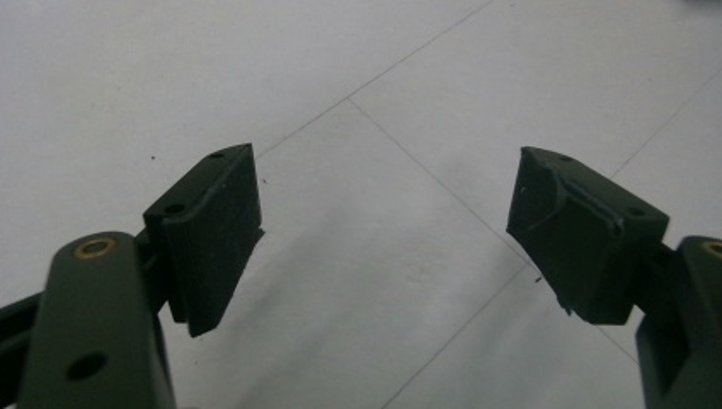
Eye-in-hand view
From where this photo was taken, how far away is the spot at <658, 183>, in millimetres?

130 millimetres.

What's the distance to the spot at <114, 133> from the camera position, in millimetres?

147 millimetres.

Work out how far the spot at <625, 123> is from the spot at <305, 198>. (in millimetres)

126 millimetres.

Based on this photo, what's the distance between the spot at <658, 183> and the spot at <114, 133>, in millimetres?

206 millimetres.

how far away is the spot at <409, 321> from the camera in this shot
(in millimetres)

113 millimetres.

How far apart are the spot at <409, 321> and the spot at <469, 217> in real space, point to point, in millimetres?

41 millimetres.

